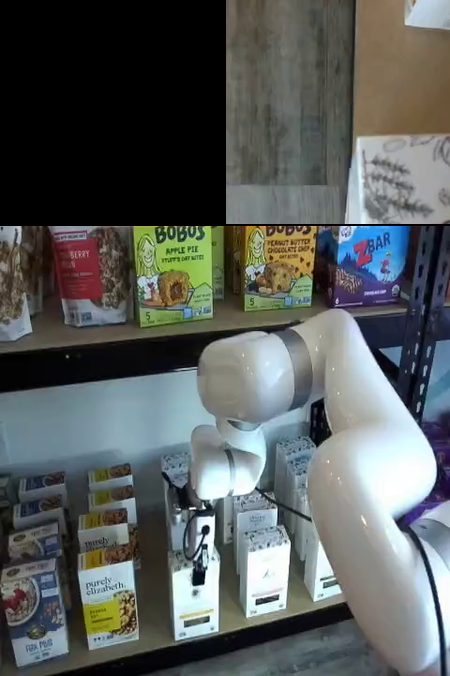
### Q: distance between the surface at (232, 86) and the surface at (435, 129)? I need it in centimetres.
16.7

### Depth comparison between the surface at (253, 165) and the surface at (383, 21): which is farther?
surface at (253, 165)

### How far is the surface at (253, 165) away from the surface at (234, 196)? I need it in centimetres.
2.7

